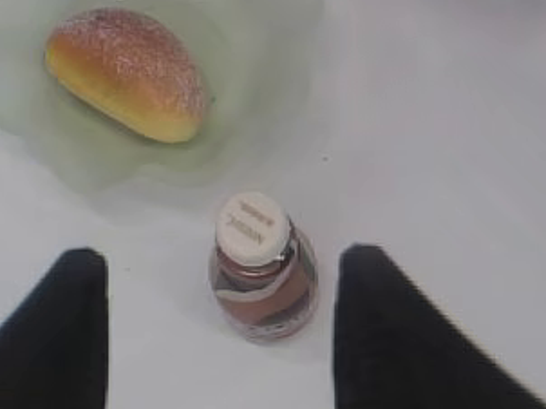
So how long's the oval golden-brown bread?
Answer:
Best guess, 10.8 cm.
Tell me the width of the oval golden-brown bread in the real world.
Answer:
I'd put it at 6.5 cm.
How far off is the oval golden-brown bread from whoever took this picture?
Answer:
About 54.1 cm.
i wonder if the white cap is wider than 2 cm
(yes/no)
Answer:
Yes
